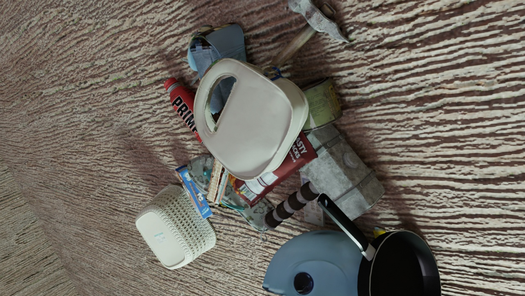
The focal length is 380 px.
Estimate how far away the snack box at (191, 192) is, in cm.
108.2
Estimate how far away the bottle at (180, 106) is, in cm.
93.1
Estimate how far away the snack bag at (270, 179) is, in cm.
73.0
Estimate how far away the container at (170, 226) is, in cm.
116.3
